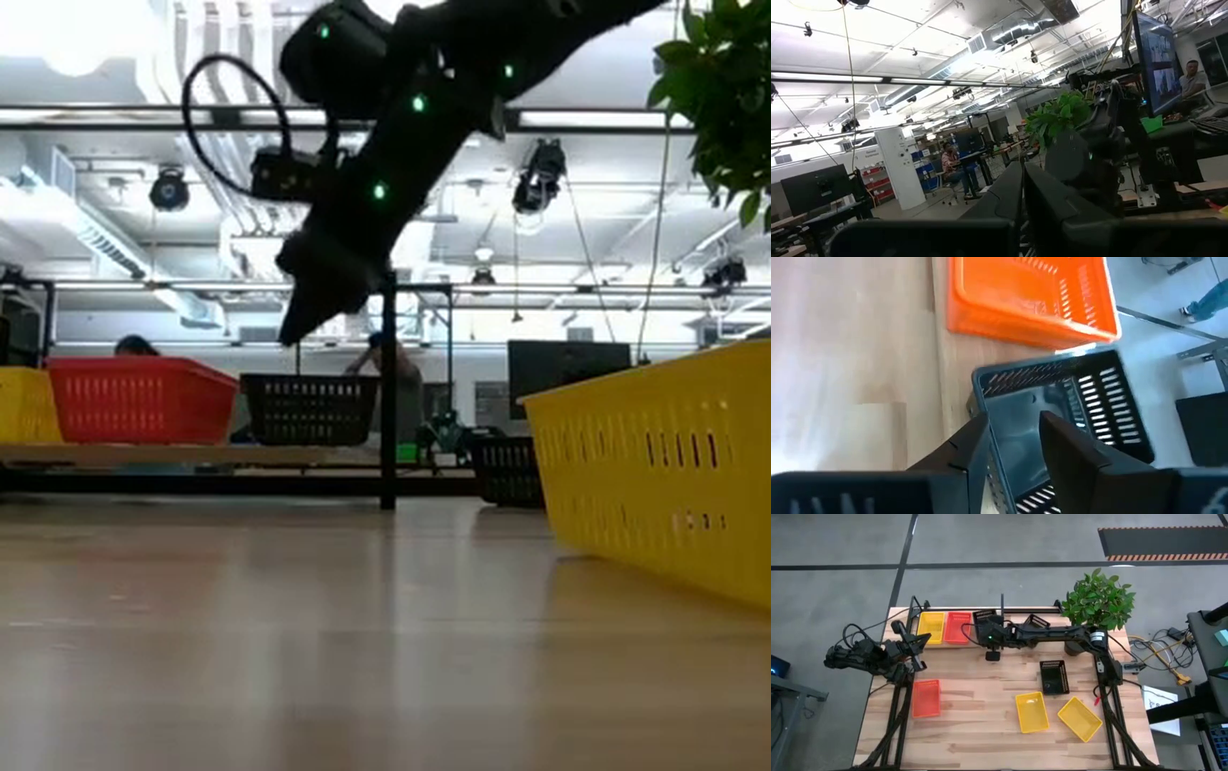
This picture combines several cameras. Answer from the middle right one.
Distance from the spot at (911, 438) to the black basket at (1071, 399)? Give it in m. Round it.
0.16
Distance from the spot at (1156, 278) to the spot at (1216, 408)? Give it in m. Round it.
1.55
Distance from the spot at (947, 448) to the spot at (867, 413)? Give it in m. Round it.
0.15
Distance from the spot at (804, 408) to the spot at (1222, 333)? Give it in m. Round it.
3.97
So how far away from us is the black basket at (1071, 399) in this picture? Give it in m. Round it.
0.25
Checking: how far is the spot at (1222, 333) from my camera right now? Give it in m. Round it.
2.81
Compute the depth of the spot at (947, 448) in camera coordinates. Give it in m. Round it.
0.07
